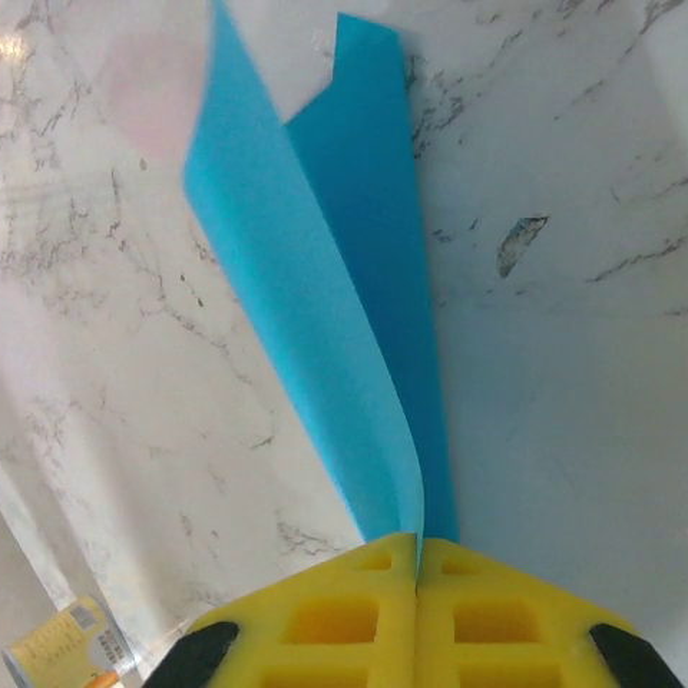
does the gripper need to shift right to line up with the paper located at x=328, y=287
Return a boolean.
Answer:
false
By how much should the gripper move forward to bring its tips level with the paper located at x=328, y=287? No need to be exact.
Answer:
0.05 metres
